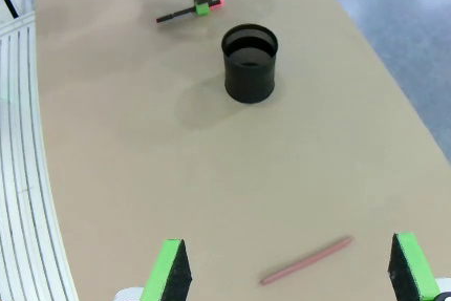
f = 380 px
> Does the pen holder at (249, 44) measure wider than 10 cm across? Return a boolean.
false
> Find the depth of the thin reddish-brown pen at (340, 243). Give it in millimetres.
511 mm
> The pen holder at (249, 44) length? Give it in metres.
0.123 m
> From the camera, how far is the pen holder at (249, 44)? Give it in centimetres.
56.9 cm
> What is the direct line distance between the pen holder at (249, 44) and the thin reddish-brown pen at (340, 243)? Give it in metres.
0.323 m
